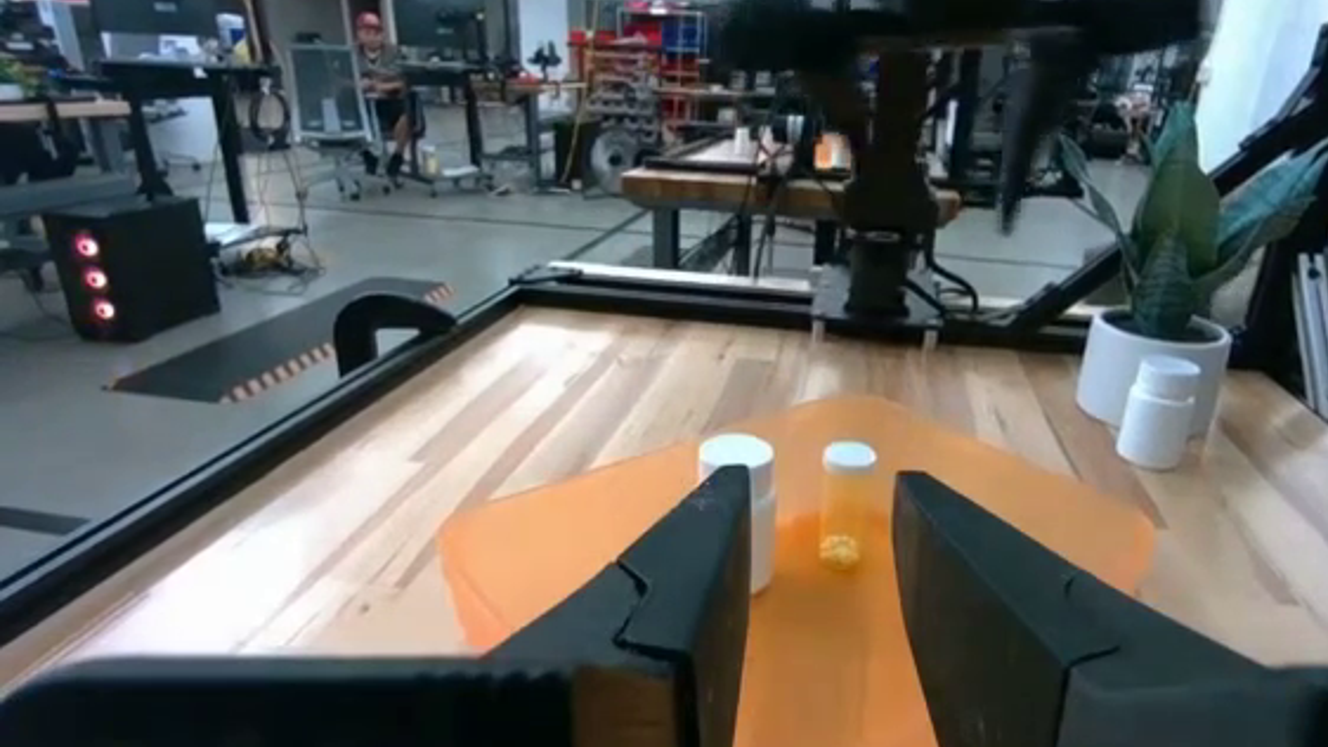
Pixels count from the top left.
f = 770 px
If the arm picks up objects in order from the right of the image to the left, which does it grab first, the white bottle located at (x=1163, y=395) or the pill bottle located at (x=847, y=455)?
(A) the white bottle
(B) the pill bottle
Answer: (A)
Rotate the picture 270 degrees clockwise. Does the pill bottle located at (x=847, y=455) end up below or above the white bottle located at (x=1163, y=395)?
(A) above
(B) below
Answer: (B)
